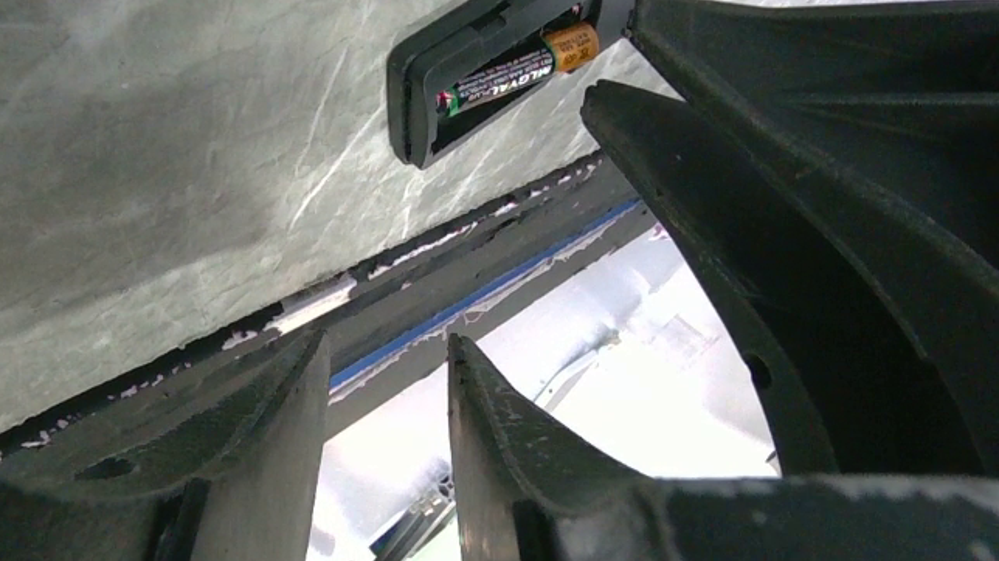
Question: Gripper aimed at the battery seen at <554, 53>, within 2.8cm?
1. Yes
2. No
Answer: 2. No

